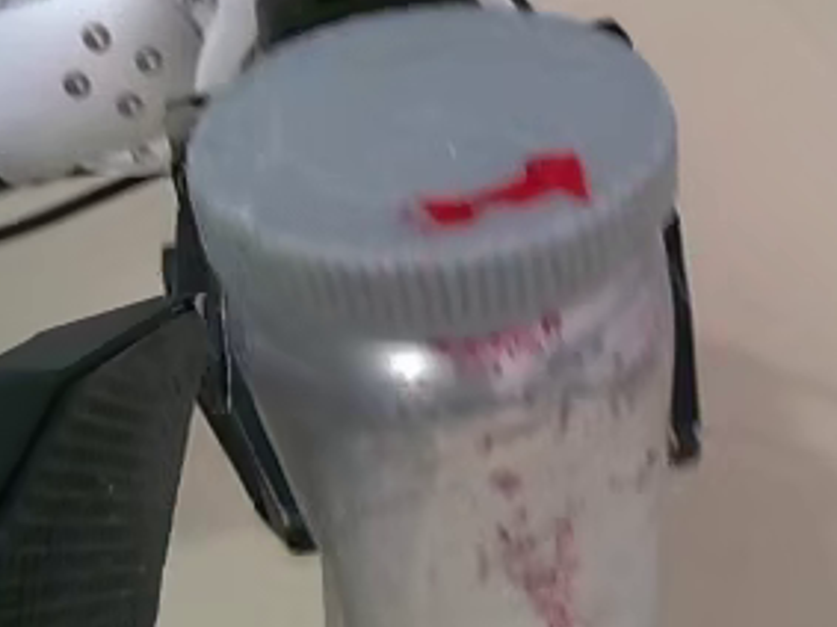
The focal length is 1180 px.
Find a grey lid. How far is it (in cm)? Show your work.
Position in the image: (344, 164)
Edges: (192, 196), (675, 147)
Apparent size = sqrt((675 - 192)**2 + (196 - 147)**2) = 485 px
Physical size ~ 4.1 cm
Distance from the camera = focal length * physical size / apparent size = 1180 * 4.1 / 485 = 10.0 cm
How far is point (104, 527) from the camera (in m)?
0.079
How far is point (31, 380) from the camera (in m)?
0.076
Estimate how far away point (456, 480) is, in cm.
10.1
